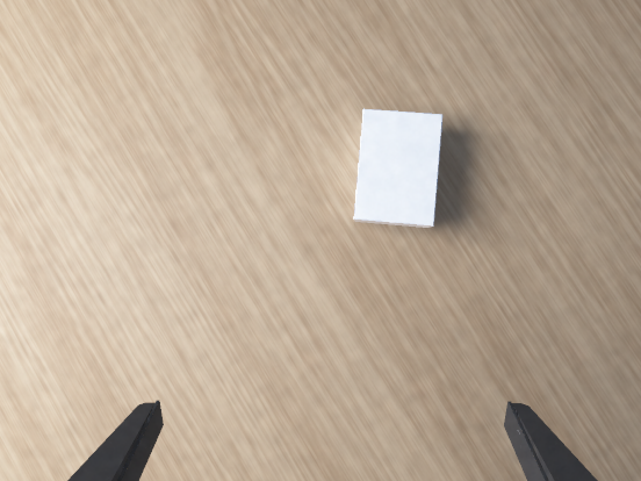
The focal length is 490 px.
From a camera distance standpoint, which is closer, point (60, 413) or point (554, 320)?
point (554, 320)

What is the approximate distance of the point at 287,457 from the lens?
211 millimetres

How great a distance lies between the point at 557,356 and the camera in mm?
200

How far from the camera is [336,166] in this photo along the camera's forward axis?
0.689 feet

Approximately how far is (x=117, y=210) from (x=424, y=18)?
0.521ft

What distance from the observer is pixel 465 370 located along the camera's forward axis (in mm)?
204

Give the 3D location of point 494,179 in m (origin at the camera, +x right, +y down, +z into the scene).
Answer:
(0.074, -0.026, 0.203)

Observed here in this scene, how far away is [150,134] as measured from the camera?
21.9cm

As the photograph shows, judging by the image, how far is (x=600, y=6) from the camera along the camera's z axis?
0.200 metres

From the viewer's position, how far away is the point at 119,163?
0.722 feet

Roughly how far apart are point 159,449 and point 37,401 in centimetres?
5.9

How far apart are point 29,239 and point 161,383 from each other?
0.289ft

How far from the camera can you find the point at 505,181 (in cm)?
20.3

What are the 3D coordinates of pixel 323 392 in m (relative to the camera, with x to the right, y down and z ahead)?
(0.001, 0.064, 0.209)

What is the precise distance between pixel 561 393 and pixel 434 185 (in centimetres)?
10.2
